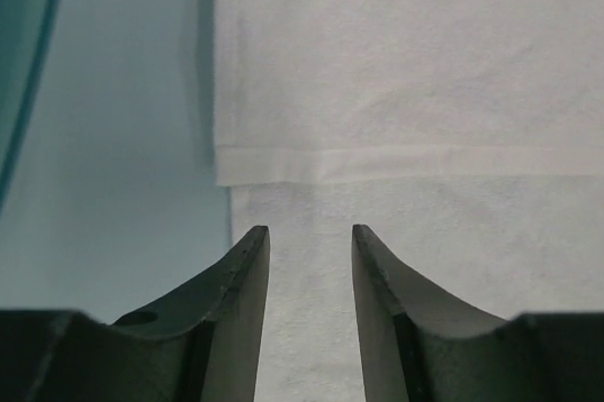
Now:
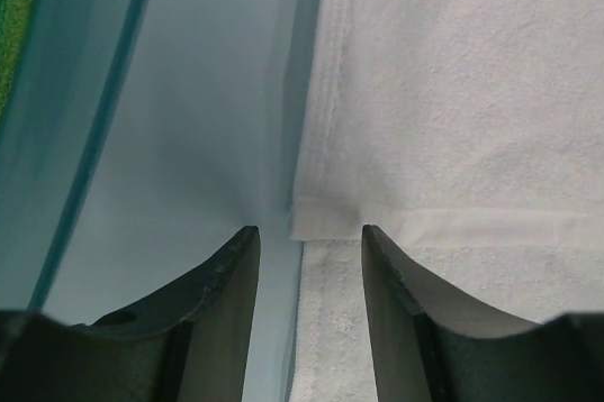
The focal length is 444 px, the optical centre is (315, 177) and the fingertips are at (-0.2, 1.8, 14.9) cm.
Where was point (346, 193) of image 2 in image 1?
[258, 142]
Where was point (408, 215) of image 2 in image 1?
[313, 156]
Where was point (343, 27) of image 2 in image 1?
[236, 8]
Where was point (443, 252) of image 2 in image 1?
[349, 187]
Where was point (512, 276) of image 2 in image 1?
[411, 204]
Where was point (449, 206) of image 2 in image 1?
[346, 146]
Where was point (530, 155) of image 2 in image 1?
[406, 100]
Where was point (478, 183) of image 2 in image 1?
[367, 126]
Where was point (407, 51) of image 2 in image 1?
[291, 23]
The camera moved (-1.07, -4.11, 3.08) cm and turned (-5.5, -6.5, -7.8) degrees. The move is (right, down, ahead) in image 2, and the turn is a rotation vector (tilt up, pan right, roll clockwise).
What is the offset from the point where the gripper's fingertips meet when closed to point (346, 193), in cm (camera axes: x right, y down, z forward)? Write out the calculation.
In image 1: (258, 142)
Lens distortion: small
With the camera's turn undone = (258, 142) rotated by (5.5, 6.5, 7.8) degrees = (316, 95)
Shift in y = 95 − 193 = -98 px
Pixels from centre = 95 − 177 = -82 px
Depth = (focal length × move down − pixels from centre × move ahead) ÷ shift = (444 × (-4.11) − (-82) × 3.08) ÷ (-98) = (-1824.84 − (-252.56)) ÷ (-98) = -1572.28 ÷ (-98) = 16.0 cm
Right of the camera = (x − centre x) × depth ÷ focal length = (346 − 315) × 16.0 ÷ 444 = 1.1 cm
Down from the camera = (y − centre y) × depth ÷ focal length = (193 − 177) × 16.0 ÷ 444 = 0.6 cm
From the fingertips = (right, down, depth) − fingertips = (1.1, 0.6, 16.0) − (-0.2, 1.8, 14.9) = (1.3, -1.2, 1.1) cm
If I closed now, would that point be between the fingertips? no
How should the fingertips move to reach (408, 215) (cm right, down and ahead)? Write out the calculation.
In image 1: (313, 156)
Lens distortion: small
With the camera's turn undone = (313, 156) rotated by (5.5, 6.5, 7.8) degrees = (370, 116)
Shift in y = 116 − 215 = -99 px
Pixels from centre = 116 − 177 = -61 px
Depth = (focal length × move down − pixels from centre × move ahead) ÷ shift = (444 × (-4.11) − (-61) × 3.08) ÷ (-99) = (-1824.84 − (-187.88)) ÷ (-99) = -1636.96 ÷ (-99) = 16.5 cm
Right of the camera = (x − centre x) × depth ÷ focal length = (408 − 315) × 16.5 ÷ 444 = 3.5 cm
Down from the camera = (y − centre y) × depth ÷ focal length = (215 − 177) × 16.5 ÷ 444 = 1.4 cm
From the fingertips = (right, down, depth) − fingertips = (3.5, 1.4, 16.5) − (-0.2, 1.8, 14.9) = (3.7, -0.4, 1.6) cm
If I closed now, would that point be between the fingertips? maybe
